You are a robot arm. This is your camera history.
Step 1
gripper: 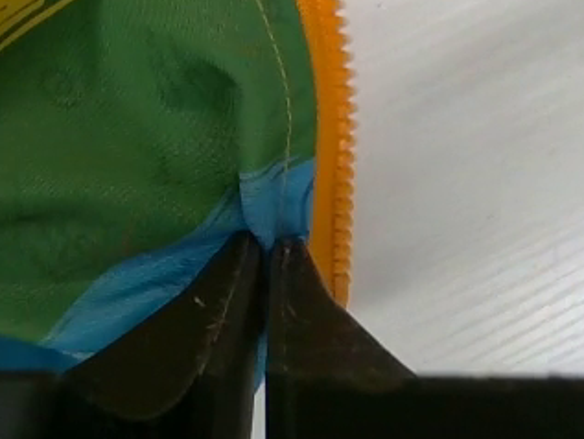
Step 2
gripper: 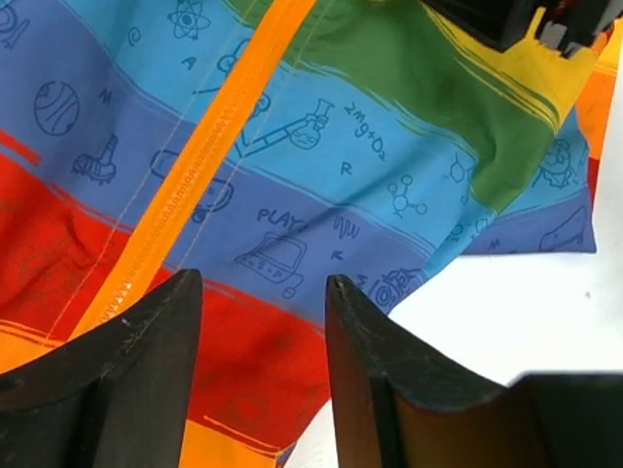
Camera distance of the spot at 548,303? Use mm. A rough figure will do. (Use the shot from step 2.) 345 mm
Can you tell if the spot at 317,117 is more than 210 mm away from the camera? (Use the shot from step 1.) no
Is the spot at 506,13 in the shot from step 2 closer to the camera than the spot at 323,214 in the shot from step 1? no
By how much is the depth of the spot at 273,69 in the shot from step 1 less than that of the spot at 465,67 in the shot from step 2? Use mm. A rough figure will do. 144 mm
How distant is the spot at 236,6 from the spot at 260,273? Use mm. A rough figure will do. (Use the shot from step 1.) 48 mm
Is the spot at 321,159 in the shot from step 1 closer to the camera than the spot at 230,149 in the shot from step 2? yes
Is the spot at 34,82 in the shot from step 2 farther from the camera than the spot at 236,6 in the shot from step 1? yes
